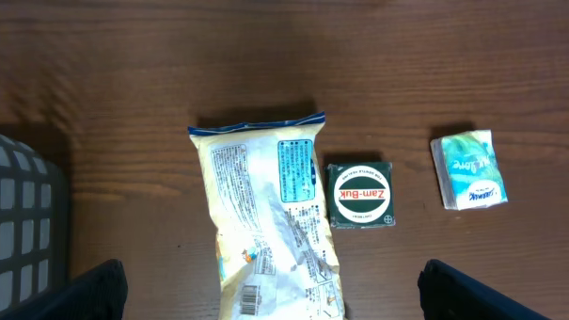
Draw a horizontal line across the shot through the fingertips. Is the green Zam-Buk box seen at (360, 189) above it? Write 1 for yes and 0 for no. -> 1.
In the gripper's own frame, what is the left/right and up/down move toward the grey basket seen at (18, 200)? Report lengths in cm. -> 19.6 centimeters left / 5.3 centimeters down.
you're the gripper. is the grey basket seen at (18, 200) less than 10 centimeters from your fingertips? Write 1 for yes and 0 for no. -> 0
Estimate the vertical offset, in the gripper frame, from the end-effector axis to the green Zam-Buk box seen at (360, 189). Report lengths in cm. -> 7.6 centimeters down.
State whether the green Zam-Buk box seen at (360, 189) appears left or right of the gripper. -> Right.
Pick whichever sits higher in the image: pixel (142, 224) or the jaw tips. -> Pixel (142, 224).
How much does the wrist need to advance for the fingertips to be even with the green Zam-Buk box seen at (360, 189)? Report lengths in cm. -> 18.9 centimeters.
